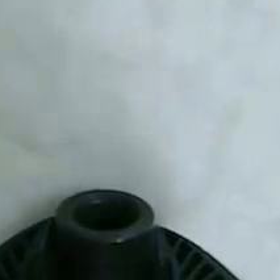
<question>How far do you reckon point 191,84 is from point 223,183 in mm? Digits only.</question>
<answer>22</answer>
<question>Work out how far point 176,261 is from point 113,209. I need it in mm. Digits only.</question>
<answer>18</answer>
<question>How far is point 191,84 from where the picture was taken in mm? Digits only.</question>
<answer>120</answer>
